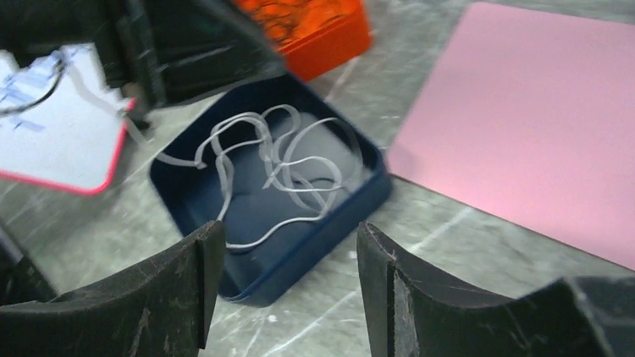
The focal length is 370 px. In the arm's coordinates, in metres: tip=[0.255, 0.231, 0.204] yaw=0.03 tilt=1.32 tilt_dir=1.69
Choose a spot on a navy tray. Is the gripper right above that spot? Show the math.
Navy tray: at (189, 197)
Going straight down, the gripper lands at: (369, 296)
Gap right in the picture ≈ -0.197 m
Gap up in the picture ≈ 0.118 m
Picture right, in the arm's axes = (cos(yaw), sin(yaw)) = (cos(0.03), sin(0.03)) = (1.000, 0.030)
Picture up, in the arm's axes = (-sin(yaw), cos(yaw)) = (-0.030, 1.000)
Move = gap right · picture right + gap up · picture up = -0.197 · (1.000, 0.030) + 0.118 · (-0.030, 1.000) = (-0.201, 0.112) m
Goal = tip + move = (0.255, 0.231) + (-0.201, 0.112) = (0.054, 0.343) m
Length of the move = √((-0.201)² + 0.112²) = 0.230 m
Lined up (within 0.02 m)? 0.230 ≥ 0.02, so no
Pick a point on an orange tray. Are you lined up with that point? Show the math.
Orange tray: at (331, 38)
Going straight down, the gripper lands at: (369, 296)
Gap right in the picture ≈ -0.013 m
Gap up in the picture ≈ 0.258 m
Picture right, in the arm's axes = (cos(yaw), sin(yaw)) = (cos(0.03), sin(0.03)) = (1.000, 0.030)
Picture up, in the arm's axes = (-sin(yaw), cos(yaw)) = (-0.030, 1.000)
Move = gap right · picture right + gap up · picture up = -0.013 · (1.000, 0.030) + 0.258 · (-0.030, 1.000) = (-0.021, 0.258) m
Goal = tip + move = (0.255, 0.231) + (-0.021, 0.258) = (0.234, 0.489) m
Length of the move = √((-0.021)² + 0.258²) = 0.259 m
Lined up (within 0.02 m)? 0.259 ≥ 0.02, so no
